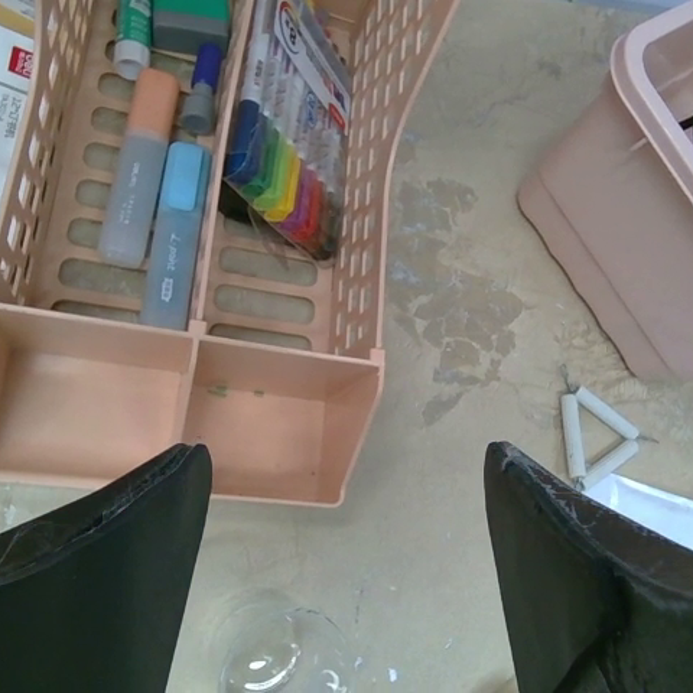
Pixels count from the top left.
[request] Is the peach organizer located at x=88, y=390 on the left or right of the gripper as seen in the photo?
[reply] The answer is left.
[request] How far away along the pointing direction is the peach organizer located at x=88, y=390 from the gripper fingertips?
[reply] The peach organizer located at x=88, y=390: 10.2 cm.
